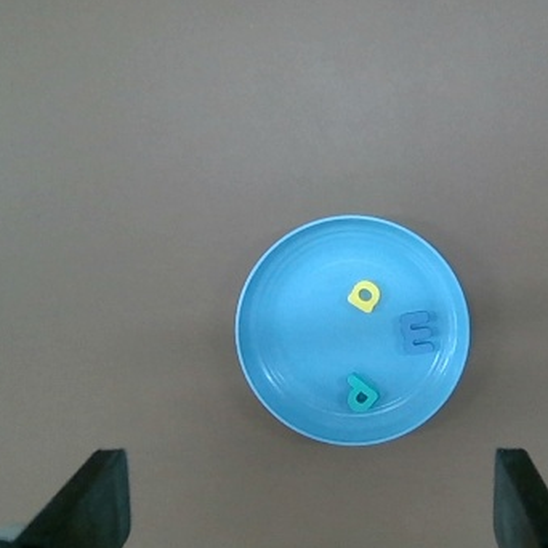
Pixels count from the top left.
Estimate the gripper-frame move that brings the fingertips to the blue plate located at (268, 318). left: 0.063 metres, down: 0.049 metres, forward: 0.372 metres
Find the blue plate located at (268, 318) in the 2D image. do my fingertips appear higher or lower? lower
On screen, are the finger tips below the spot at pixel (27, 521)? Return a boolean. false
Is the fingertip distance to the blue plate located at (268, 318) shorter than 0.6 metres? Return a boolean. true
